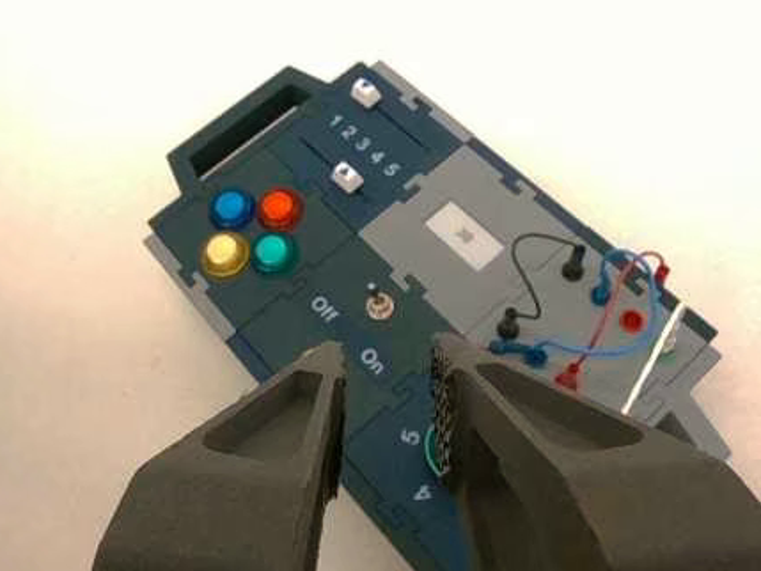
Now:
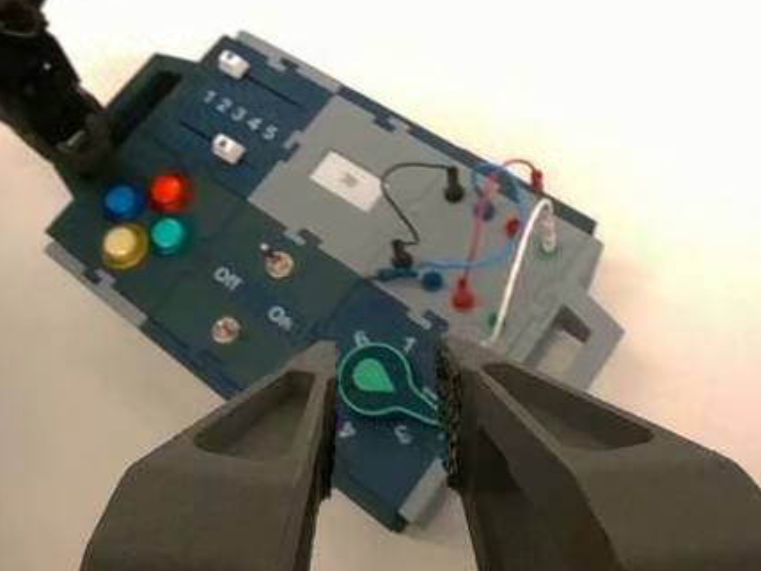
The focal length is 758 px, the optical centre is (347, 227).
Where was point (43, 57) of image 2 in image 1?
moved
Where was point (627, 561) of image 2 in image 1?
on the gripper
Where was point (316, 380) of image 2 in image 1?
on the gripper
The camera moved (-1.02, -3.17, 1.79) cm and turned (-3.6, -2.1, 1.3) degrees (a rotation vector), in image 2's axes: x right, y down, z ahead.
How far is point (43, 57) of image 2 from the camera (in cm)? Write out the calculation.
In image 1: it moved, so can't triangulate
Depth: about 45.8 cm
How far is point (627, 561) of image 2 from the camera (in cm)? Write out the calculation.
In image 1: it moves with the camera, so can't triangulate
Depth: about 7.0 cm
